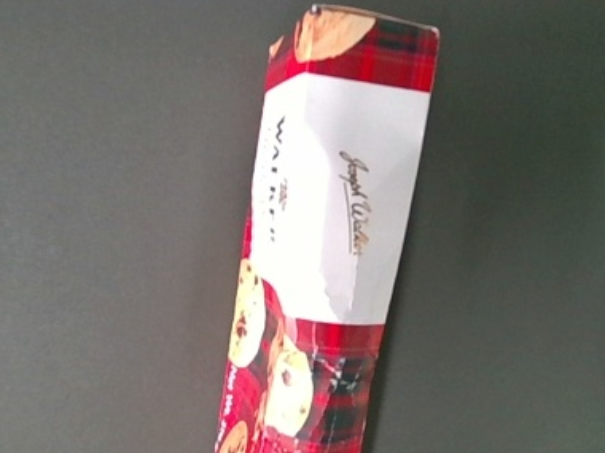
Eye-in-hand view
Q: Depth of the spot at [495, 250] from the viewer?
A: 29.0 centimeters
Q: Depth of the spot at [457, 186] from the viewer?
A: 28.3 centimeters
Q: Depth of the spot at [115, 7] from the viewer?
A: 25.3 centimeters
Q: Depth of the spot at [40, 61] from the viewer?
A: 25.0 centimeters
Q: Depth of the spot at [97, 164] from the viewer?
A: 25.7 centimeters
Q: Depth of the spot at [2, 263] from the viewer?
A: 25.5 centimeters
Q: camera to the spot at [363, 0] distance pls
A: 26.9 centimeters
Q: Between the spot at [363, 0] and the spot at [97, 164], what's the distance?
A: 13.0 centimeters
